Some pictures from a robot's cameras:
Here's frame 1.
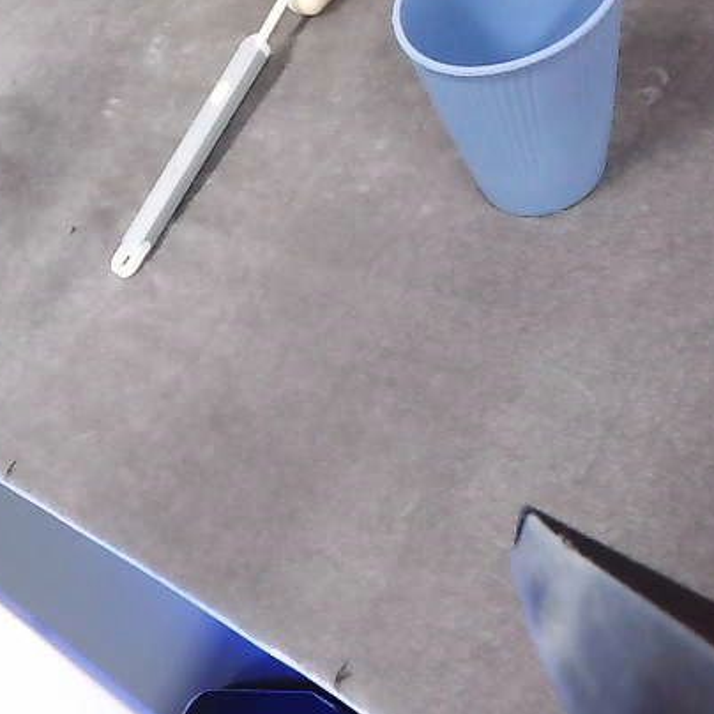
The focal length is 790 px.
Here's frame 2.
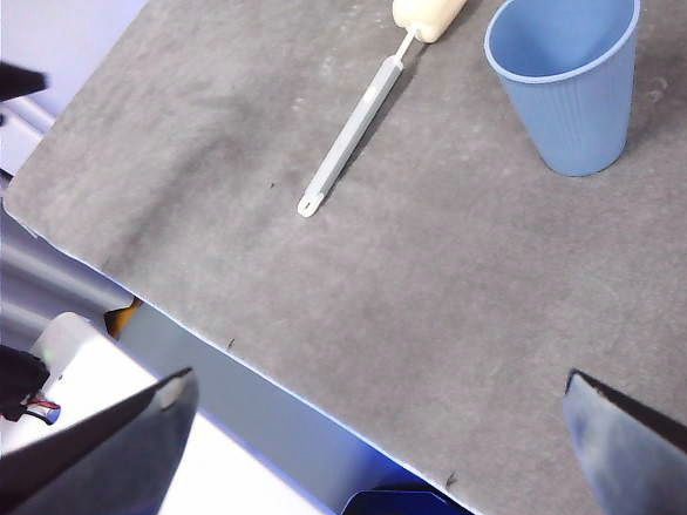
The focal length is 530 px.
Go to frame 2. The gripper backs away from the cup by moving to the left.
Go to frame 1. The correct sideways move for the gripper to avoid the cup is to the left.
